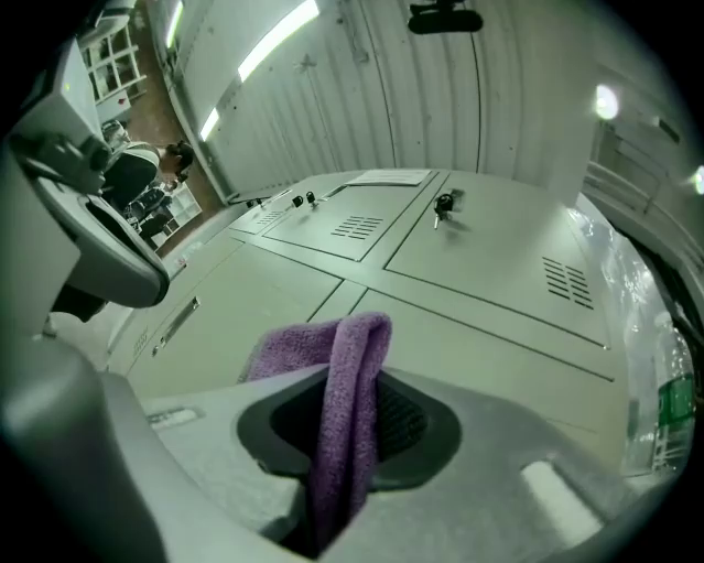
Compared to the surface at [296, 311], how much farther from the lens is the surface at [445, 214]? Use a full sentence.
The additional distance from the camera to the surface at [445, 214], beyond the surface at [296, 311], is 5.1 centimeters.
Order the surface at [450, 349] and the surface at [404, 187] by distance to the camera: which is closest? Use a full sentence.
The nearer to the camera, of the surface at [450, 349] and the surface at [404, 187], is the surface at [450, 349].
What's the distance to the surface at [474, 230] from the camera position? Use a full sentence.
From the lens, the surface at [474, 230] is about 19.3 centimeters away.
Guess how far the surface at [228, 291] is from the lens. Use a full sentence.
The surface at [228, 291] is at a depth of 22.7 centimeters.
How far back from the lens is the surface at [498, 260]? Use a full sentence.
The surface at [498, 260] sits 15.2 centimeters from the camera.
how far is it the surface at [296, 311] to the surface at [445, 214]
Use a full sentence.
The distance of the surface at [296, 311] from the surface at [445, 214] is about 24.4 centimeters.
